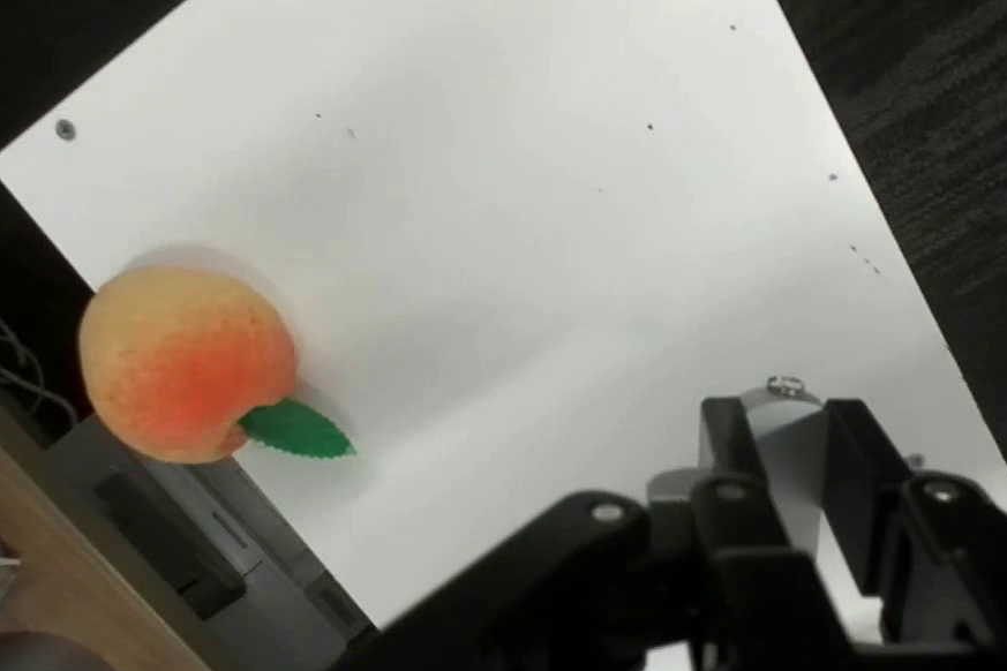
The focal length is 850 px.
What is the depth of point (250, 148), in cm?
33.2
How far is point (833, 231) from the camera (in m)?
0.330
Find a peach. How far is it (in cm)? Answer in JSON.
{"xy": [189, 363], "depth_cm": 29.9}
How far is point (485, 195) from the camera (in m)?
0.333
